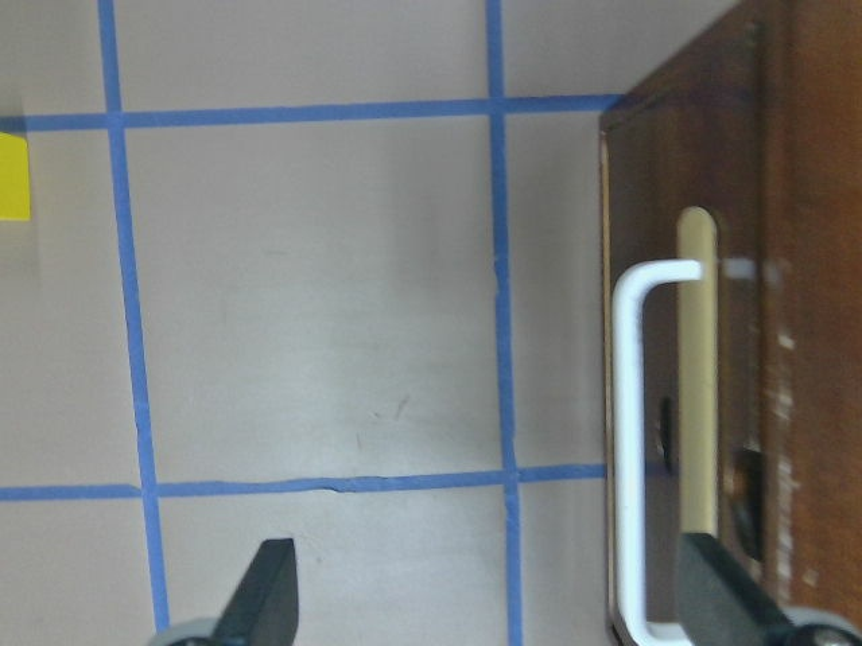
How far off is the yellow block near (14,147) from the fingertips in each gripper direction?
a. left 0.274 m, down 0.141 m, forward 0.239 m
b. left 0.274 m, up 0.141 m, forward 0.239 m
c. right 0.274 m, up 0.141 m, forward 0.239 m
d. right 0.274 m, down 0.141 m, forward 0.239 m
b. left 0.274 m, up 0.141 m, forward 0.239 m
In the hand cam, gripper up or down to aim squarely at the white handle near (641,276)?
a. up
b. down
a. up
After a 0.05 m push forward along its pointing axis, is the end effector still shy of the white handle near (641,276)?
a. No
b. Yes
b. Yes
Is the white handle near (641,276) to the gripper's left or to its right?
a. right
b. left
a. right
